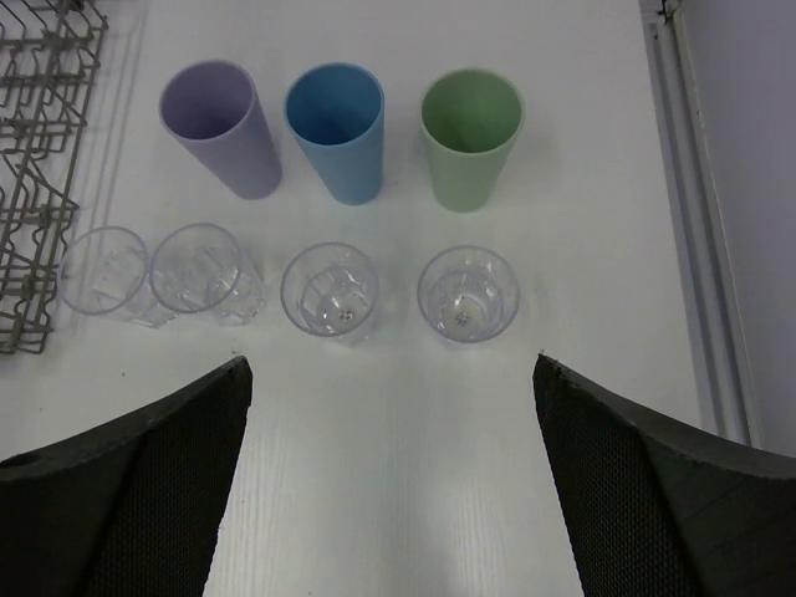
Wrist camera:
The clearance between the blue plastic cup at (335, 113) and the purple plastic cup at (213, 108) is 2.2 cm.
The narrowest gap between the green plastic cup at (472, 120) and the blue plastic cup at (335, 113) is 3.1 cm.
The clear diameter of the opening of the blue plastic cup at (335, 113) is 8.0 cm.
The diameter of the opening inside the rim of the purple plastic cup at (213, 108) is 7.9 cm.
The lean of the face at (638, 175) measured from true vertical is 90°.
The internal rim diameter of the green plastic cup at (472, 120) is 7.9 cm.
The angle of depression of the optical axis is 73°.
